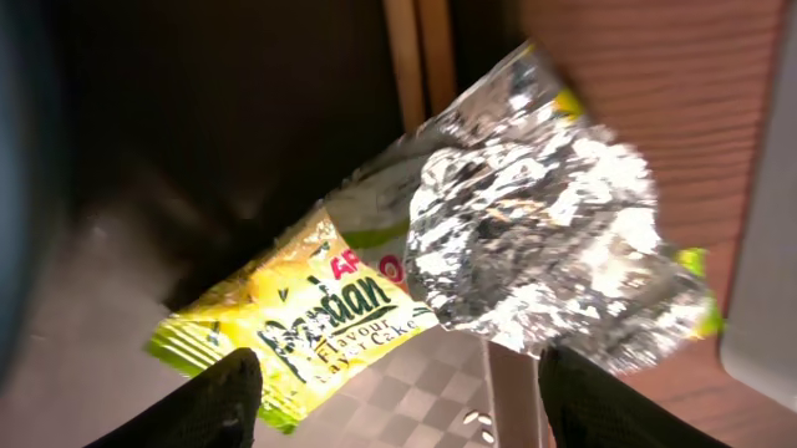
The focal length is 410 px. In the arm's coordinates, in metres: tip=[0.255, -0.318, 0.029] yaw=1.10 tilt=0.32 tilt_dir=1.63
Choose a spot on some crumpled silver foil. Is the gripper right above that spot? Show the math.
Crumpled silver foil: at (536, 237)
Going straight down, the gripper lands at: (381, 332)
Offset right in the picture ≈ 0.040 m
Offset up in the picture ≈ 0.027 m
Picture right, in the arm's axes = (cos(yaw), sin(yaw)) = (cos(1.10), sin(1.10)) = (0.454, 0.891)
Picture up, in the arm's axes = (-sin(yaw), cos(yaw)) = (-0.891, 0.454)
Move = offset right * picture right + offset up * picture up = 0.040 * (0.454, 0.891) + 0.027 * (-0.891, 0.454) = (-0.006, 0.048) m
New position = tip + move = (0.255, -0.318) + (-0.006, 0.048) = (0.249, -0.270) m
Distance to move = sqrt((-0.006)^2 + 0.048^2) = 0.048 m
Lined up (within 0.02 m)? 0.048 >= 0.02, so no
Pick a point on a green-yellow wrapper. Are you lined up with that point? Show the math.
Green-yellow wrapper: at (299, 316)
Going straight down, the gripper lands at: (381, 332)
Offset right in the picture ≈ -0.021 m
Offset up in the picture ≈ 0.006 m
Picture right, in the arm's axes = (cos(yaw), sin(yaw)) = (cos(1.10), sin(1.10)) = (0.454, 0.891)
Picture up, in the arm's axes = (-sin(yaw), cos(yaw)) = (-0.891, 0.454)
Move = offset right * picture right + offset up * picture up = -0.021 * (0.454, 0.891) + 0.006 * (-0.891, 0.454) = (-0.015, -0.016) m
New position = tip + move = (0.255, -0.318) + (-0.015, -0.016) = (0.240, -0.334) m
Distance to move = sqrt((-0.015)^2 + (-0.016)^2) = 0.022 m
Lined up (within 0.02 m)? 0.022 >= 0.02, so no
